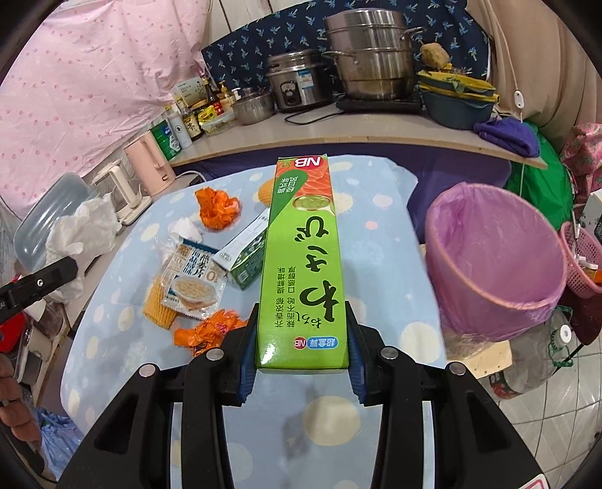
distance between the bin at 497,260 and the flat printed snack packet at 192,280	20.3 inches.
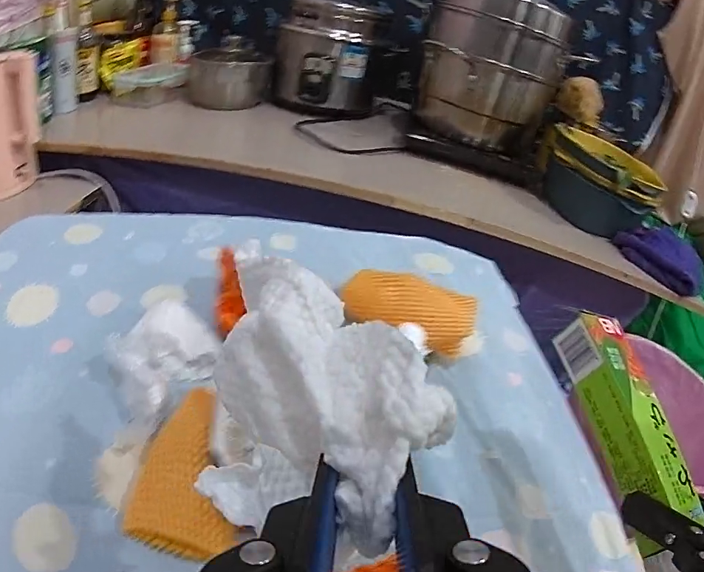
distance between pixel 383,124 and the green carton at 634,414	34.6 inches.
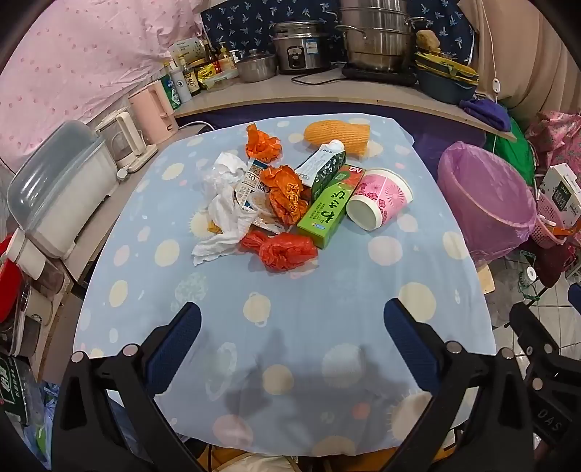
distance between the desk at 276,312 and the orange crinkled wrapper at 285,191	6.0 inches.
